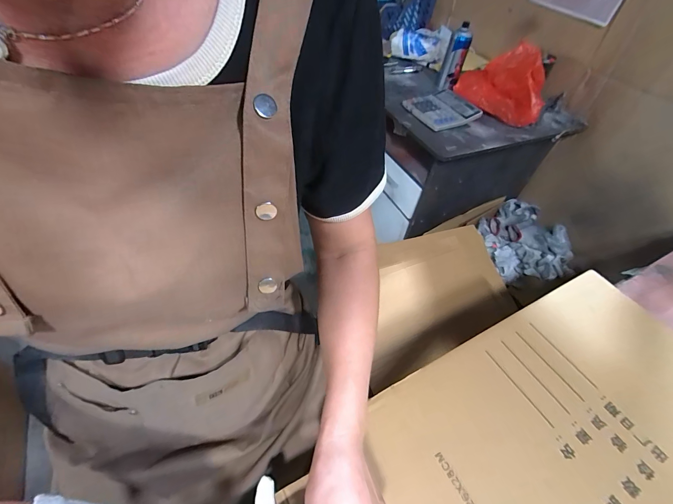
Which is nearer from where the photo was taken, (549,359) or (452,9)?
(549,359)

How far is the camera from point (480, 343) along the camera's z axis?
0.479m

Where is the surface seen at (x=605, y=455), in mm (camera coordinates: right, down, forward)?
(327, 248, 382)

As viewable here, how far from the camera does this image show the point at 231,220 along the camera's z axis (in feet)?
0.706

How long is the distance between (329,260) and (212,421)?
0.765 ft

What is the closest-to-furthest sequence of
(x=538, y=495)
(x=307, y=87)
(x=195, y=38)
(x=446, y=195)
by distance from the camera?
1. (x=195, y=38)
2. (x=307, y=87)
3. (x=538, y=495)
4. (x=446, y=195)

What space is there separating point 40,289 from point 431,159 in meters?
0.923

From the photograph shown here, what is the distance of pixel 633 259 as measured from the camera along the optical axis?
90.3 cm

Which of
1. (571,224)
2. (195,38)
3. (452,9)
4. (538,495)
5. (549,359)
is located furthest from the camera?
(452,9)

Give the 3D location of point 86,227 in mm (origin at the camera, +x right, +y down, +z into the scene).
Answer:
(-149, -15, 188)

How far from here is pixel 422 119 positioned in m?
0.939

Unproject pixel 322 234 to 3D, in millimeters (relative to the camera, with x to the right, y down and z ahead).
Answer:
(-16, -19, 348)

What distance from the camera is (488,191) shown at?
1.207 m

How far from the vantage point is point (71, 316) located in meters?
0.203

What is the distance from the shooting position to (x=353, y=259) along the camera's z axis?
36.5cm

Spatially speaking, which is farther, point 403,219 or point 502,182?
point 502,182

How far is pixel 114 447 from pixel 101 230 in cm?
33.5

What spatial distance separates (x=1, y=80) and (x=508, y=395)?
0.552m

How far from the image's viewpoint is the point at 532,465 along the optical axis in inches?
14.86

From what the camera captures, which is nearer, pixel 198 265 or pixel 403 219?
pixel 198 265

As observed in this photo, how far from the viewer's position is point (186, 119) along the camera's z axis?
0.576ft

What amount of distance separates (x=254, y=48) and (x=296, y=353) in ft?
1.224

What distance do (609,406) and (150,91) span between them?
60.8 centimetres
